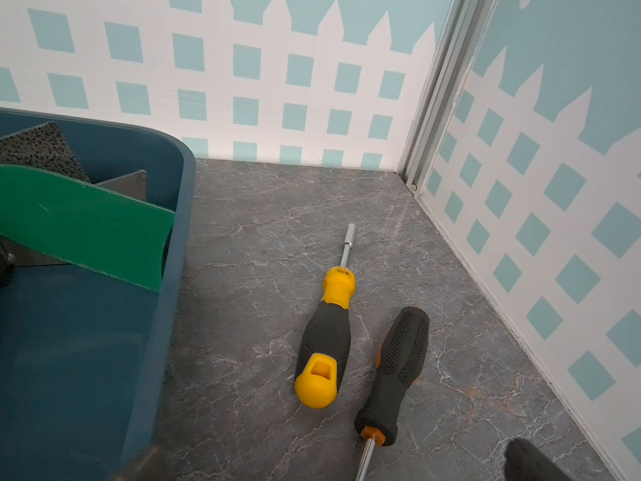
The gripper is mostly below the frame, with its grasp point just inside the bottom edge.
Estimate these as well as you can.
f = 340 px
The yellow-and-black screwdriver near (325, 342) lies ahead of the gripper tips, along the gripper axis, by 4in.
